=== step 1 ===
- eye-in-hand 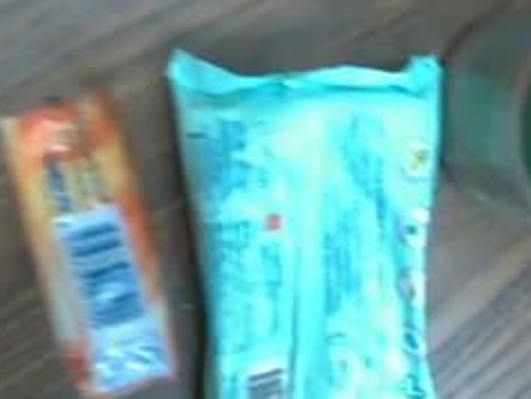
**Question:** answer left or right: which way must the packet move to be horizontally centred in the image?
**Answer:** right

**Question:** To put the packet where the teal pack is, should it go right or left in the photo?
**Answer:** right

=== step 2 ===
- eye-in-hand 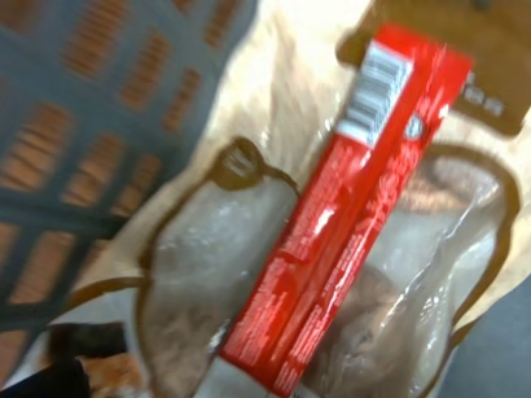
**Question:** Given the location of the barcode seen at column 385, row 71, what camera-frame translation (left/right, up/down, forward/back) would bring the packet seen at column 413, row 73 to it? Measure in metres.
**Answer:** left by 0.009, up by 0.001, forward by 0.001

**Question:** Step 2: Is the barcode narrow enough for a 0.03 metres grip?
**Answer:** Yes.

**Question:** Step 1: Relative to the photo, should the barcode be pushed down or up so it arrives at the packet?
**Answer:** up

